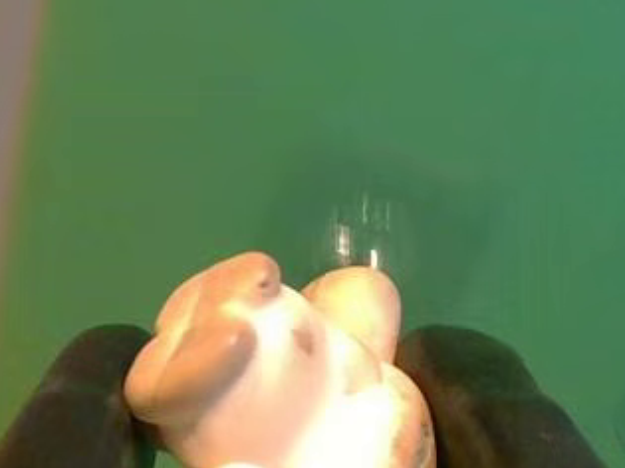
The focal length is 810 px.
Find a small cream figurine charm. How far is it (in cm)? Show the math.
Position in the image: (266, 385)
Endpoints: (178, 458), (432, 454)
Apparent span = sqrt((432 - 178)**2 + (458 - 454)**2) = 254 px
True span ~ 2.4 cm
Distance from the camera = focal length * true span / apparent span = 810 * 2.4 / 254 = 7.7 cm
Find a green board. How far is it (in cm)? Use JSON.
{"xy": [544, 34], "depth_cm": 16.8}
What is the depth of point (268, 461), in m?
0.076
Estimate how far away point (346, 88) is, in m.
0.183
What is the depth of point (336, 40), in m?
0.179
